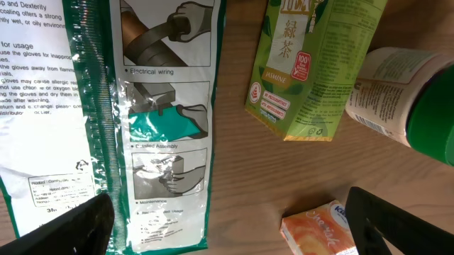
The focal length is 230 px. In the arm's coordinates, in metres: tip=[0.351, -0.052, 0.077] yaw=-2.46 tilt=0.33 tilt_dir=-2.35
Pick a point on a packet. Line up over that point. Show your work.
Packet: pixel (317, 31)
Spot straight below the gripper: (191, 138)
Gap right in the picture ≈ 0.060 m
Gap up in the picture ≈ 0.069 m
Picture right, in the arm's axes = (cos(yaw), sin(yaw)) = (cos(-2.46), sin(-2.46)) = (-0.777, -0.630)
Picture up, in the arm's axes = (-sin(yaw), cos(yaw)) = (0.630, -0.777)
Move = gap right × picture right + gap up × picture up = 0.060 × (-0.777, -0.630) + 0.069 × (0.630, -0.777) = (-0.003, -0.091) m
New position = tip + move = (0.351, -0.052) + (-0.003, -0.091) = (0.348, -0.143) m
Length of the move = √((-0.003)² + (-0.091)²) = 0.091 m
Lined up already (within 0.02 m)? 0.091 ≥ 0.02, so no
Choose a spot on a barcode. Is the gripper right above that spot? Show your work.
Barcode: pixel (376, 127)
Spot straight below the gripper: (191, 138)
Gap right in the picture ≈ 0.136 m
Gap up in the picture ≈ 0.001 m
Picture right, in the arm's axes = (cos(yaw), sin(yaw)) = (cos(-2.46), sin(-2.46)) = (-0.777, -0.630)
Picture up, in the arm's axes = (-sin(yaw), cos(yaw)) = (0.630, -0.777)
Move = gap right × picture right + gap up × picture up = 0.136 × (-0.777, -0.630) + 0.001 × (0.630, -0.777) = (-0.105, -0.086) m
New position = tip + move = (0.351, -0.052) + (-0.105, -0.086) = (0.246, -0.138) m
Length of the move = √((-0.105)² + (-0.086)²) = 0.136 m
Lined up (within 0.02 m)? 0.136 ≥ 0.02, so no
